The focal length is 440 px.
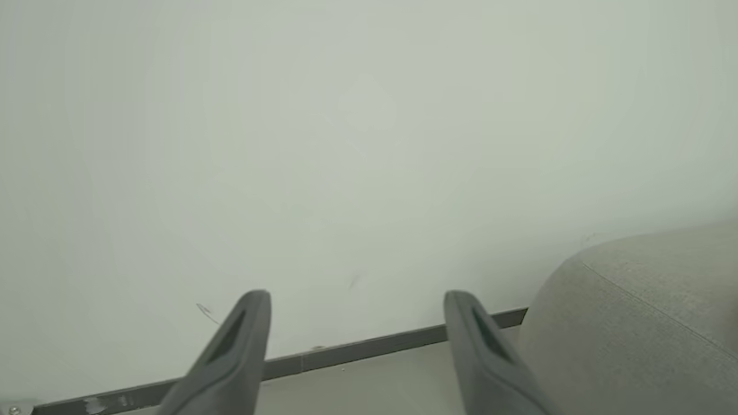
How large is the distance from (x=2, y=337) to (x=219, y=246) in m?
0.352

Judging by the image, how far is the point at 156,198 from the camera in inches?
25.35

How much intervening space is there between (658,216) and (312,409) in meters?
0.924

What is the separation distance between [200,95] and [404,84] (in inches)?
12.11

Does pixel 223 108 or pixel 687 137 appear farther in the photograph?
pixel 687 137

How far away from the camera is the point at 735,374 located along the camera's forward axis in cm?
41.7

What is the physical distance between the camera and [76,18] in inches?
21.83

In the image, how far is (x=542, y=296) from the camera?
0.674m

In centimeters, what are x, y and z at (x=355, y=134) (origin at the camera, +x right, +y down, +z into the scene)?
(-2.1, -11.5, 72.1)

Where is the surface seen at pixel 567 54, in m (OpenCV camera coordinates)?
(0.348, -0.267, 0.802)

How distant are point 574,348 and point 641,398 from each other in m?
0.108

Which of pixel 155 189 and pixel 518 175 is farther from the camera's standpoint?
pixel 518 175

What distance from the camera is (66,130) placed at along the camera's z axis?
581mm

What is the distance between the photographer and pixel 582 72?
0.826 m

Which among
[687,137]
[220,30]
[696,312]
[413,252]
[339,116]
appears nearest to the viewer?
[696,312]

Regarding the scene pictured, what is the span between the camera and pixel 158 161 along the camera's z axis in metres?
0.631

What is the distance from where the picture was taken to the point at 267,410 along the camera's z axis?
2.441 ft

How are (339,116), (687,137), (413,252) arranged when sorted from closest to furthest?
(339,116), (413,252), (687,137)

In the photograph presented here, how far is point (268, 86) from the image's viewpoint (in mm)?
655

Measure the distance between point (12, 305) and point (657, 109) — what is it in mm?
1215

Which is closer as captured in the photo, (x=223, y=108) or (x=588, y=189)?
(x=223, y=108)

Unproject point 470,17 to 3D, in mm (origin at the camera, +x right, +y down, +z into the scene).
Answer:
(158, -294, 722)

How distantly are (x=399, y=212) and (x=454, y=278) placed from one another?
0.207m
